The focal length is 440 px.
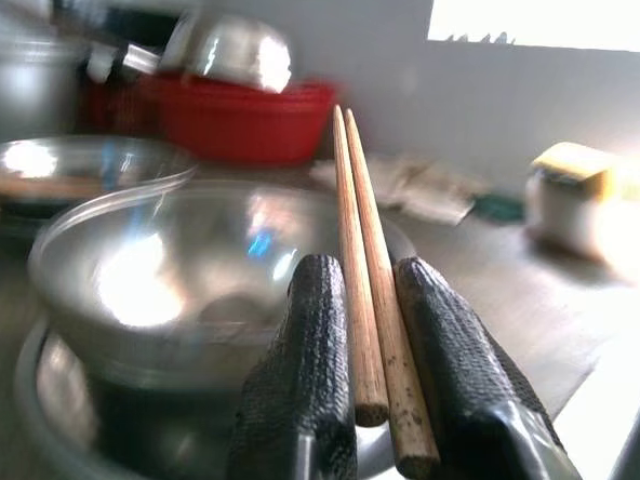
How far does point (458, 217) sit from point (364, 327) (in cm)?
42.1

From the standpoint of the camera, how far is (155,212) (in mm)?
214

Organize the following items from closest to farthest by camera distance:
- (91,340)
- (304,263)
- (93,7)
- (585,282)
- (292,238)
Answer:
(304,263) → (91,340) → (292,238) → (585,282) → (93,7)

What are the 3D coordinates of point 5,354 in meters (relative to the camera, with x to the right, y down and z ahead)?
(-0.146, 0.053, 0.207)

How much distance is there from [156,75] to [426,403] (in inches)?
22.91

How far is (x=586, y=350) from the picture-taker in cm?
26.3

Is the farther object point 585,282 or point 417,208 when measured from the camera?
point 417,208

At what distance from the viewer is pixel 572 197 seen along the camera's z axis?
38.3 centimetres

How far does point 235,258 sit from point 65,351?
0.08 metres

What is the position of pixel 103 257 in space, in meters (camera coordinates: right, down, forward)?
(-0.094, 0.008, 0.193)

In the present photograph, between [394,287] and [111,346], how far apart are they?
0.323ft

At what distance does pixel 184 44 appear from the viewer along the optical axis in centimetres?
57.3

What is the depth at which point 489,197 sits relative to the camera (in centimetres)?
53.2

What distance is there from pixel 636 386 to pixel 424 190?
0.34 m

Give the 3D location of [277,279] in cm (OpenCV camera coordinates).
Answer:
(-2.1, 2.0, 22.4)

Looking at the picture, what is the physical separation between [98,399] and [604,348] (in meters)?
0.28

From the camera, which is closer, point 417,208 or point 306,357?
point 306,357

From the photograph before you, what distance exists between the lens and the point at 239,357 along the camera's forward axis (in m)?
0.14

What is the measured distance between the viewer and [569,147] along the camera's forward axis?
49.5 cm

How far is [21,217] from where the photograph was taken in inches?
10.96

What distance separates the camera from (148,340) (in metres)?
0.13

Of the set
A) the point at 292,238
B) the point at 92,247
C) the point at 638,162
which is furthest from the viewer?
the point at 638,162

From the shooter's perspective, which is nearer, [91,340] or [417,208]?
[91,340]
